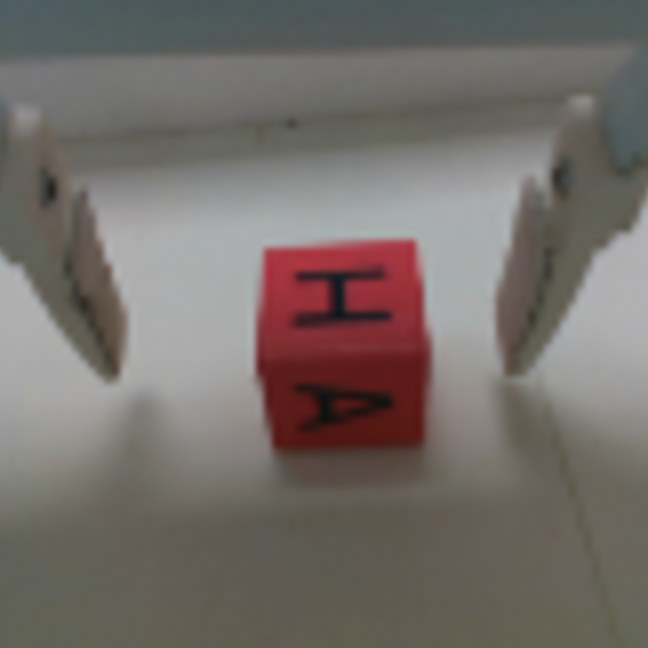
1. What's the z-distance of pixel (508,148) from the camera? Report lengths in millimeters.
The camera is 252 mm from pixel (508,148).
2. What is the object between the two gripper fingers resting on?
A pale, flat surface.
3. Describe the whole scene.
A red cube with black letters on it sits on a pale, flat surface. The two fingers of an open gripper reach in from the left and right, with the cube between them. The picture is blurry, and there is a grey-blue band along the top.
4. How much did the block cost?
The photo can't show that.
